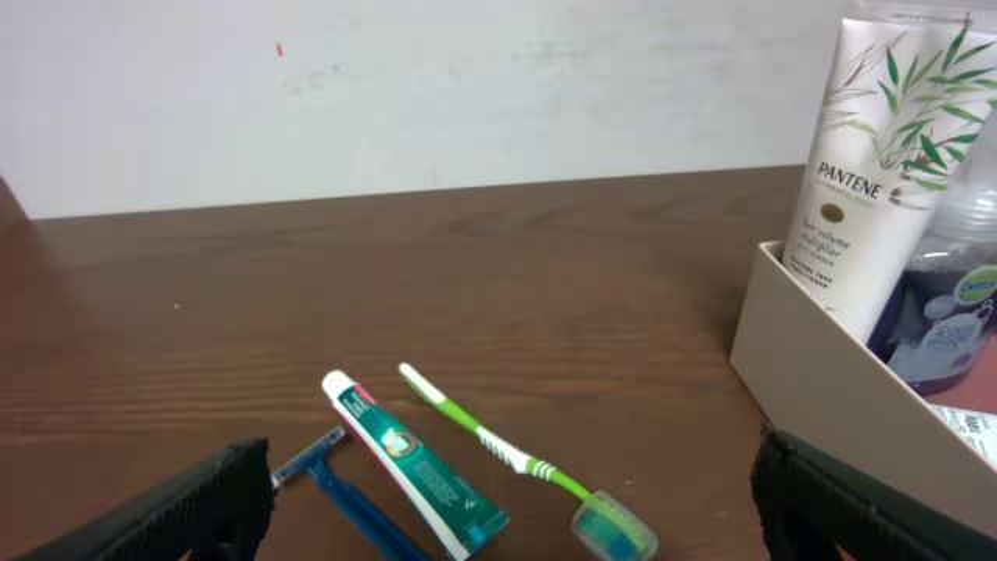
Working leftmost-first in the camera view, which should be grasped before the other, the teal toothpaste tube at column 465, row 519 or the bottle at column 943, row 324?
the teal toothpaste tube

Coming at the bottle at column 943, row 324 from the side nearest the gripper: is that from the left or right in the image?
left

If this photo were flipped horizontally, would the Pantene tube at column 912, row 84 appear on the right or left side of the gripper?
left

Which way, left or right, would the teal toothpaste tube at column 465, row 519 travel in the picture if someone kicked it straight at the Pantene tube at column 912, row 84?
right

